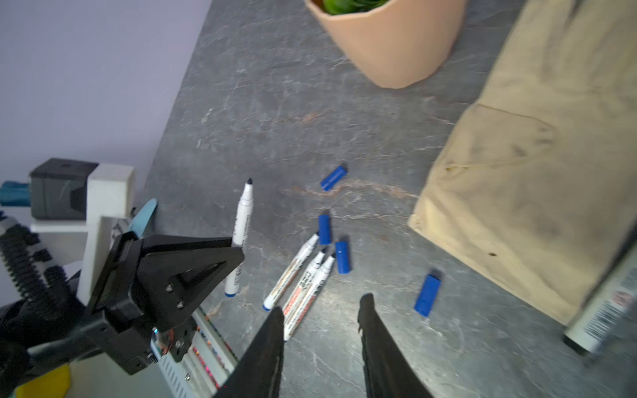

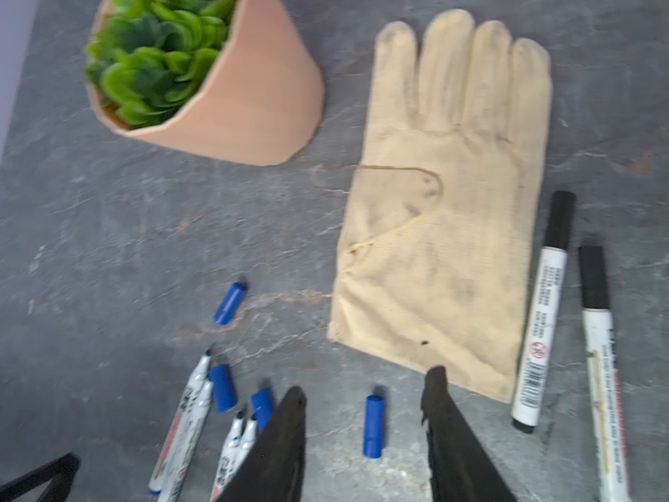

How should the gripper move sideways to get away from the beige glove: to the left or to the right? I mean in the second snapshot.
Left
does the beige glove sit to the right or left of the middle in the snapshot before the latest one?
Right
